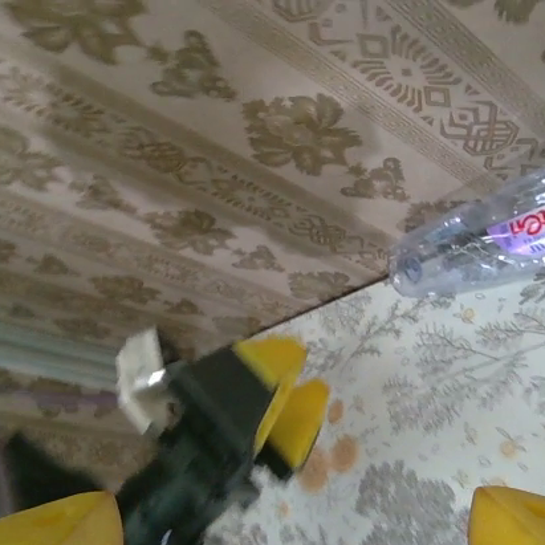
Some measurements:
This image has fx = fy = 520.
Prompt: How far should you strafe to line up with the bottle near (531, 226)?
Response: Right: 5.3 inches

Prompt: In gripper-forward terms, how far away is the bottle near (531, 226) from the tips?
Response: 8.2 inches

